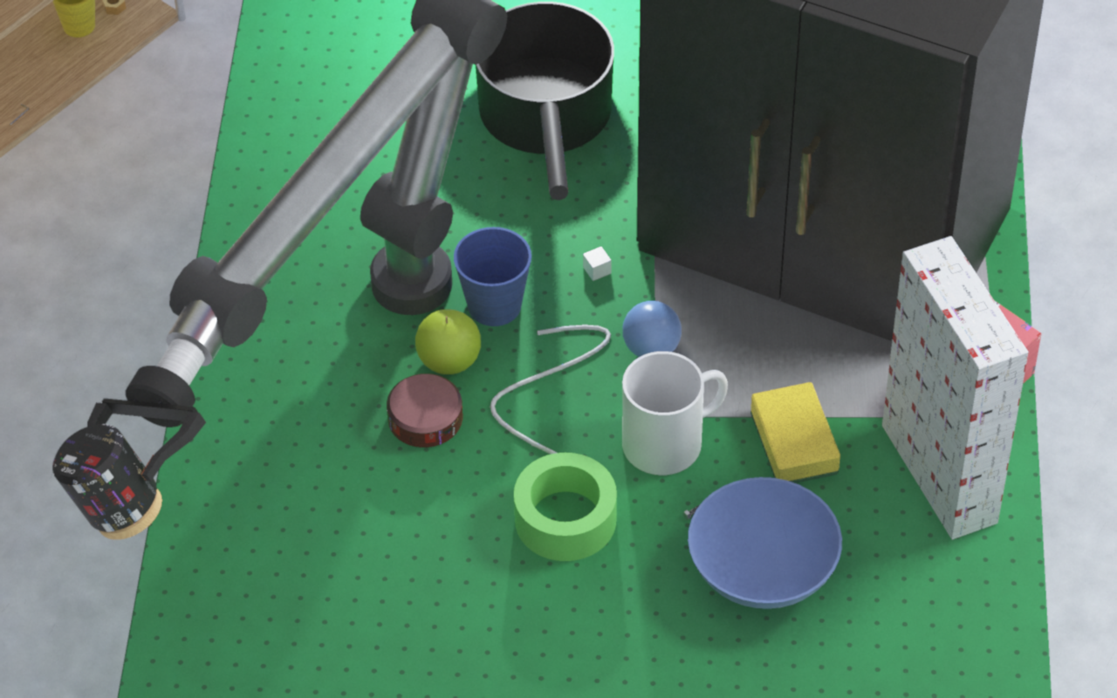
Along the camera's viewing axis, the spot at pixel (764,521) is 3.25 m out.
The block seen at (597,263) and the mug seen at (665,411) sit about 0.22 m from each other.
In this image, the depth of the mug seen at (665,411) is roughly 3.36 m.
